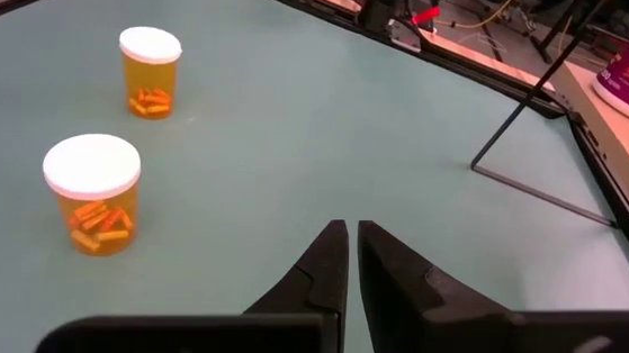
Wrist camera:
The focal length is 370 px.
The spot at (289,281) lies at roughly 69 mm from the camera.
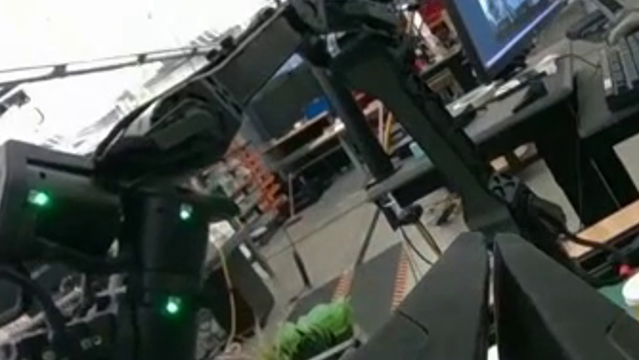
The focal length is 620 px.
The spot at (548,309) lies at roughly 71 mm from the camera.
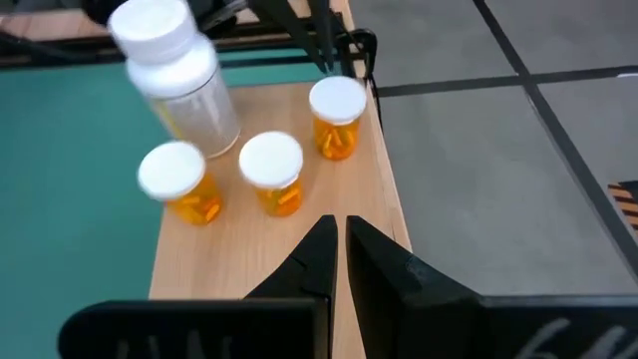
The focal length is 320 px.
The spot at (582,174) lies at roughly 1438 mm from the camera.
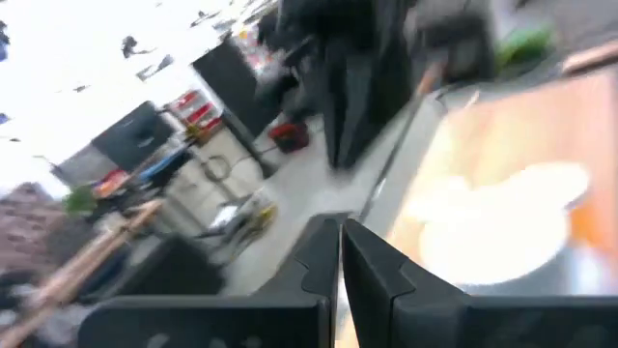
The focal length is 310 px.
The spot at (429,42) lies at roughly 195 mm from the camera.
